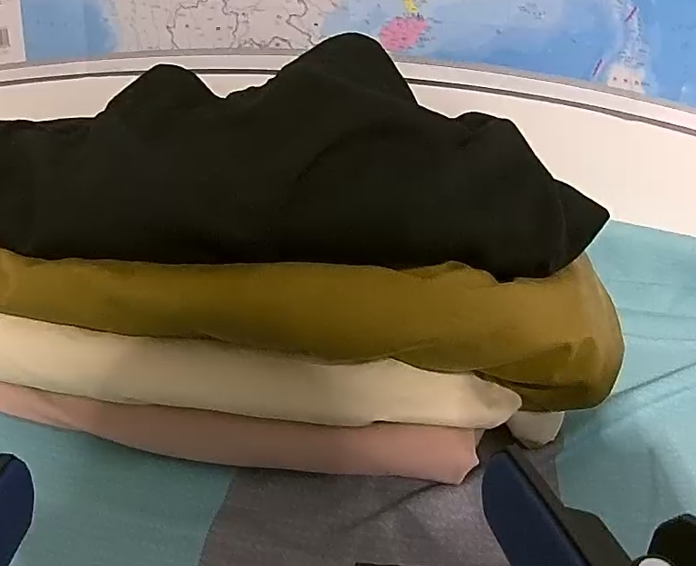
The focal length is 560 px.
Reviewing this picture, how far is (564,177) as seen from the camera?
0.446m

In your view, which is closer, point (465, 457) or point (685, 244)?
point (465, 457)

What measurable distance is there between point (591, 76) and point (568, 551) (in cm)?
41.7

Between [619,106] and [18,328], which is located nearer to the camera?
[18,328]

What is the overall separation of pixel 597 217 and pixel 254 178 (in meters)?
0.173

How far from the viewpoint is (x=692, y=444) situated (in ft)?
0.934

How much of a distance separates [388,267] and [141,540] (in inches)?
6.43

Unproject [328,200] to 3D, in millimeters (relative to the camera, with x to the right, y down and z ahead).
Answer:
(-8, -36, 240)

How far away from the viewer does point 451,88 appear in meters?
0.425

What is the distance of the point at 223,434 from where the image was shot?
245 mm

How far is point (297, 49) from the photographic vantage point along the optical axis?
0.425 metres

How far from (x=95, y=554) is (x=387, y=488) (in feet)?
0.451

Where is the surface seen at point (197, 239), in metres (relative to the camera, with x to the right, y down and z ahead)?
(-0.065, -0.019, 0.236)

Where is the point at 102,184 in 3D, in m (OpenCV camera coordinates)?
(-0.117, -0.049, 0.247)

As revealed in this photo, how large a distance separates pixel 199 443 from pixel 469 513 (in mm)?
132

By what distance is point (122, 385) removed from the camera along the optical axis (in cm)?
24.1

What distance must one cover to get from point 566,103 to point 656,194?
11.6 centimetres

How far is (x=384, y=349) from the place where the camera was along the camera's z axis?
0.763 ft

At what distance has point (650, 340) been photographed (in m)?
0.377

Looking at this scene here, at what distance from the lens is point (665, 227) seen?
44.6 cm
